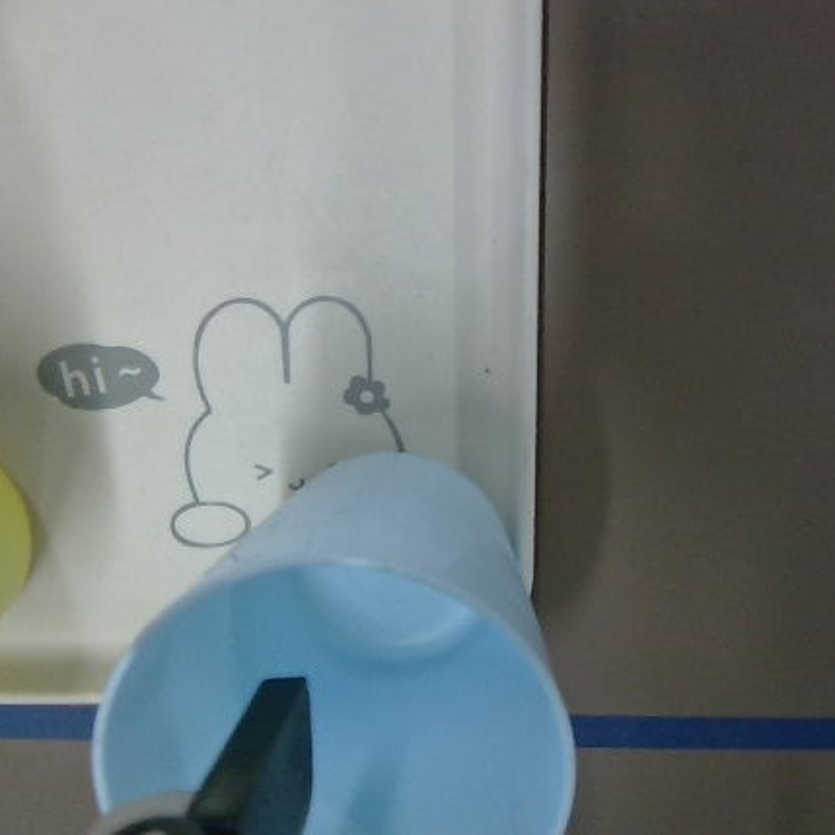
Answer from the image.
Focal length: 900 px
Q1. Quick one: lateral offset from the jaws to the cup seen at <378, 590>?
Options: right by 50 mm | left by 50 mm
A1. left by 50 mm

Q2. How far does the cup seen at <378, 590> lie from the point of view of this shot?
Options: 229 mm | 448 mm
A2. 229 mm

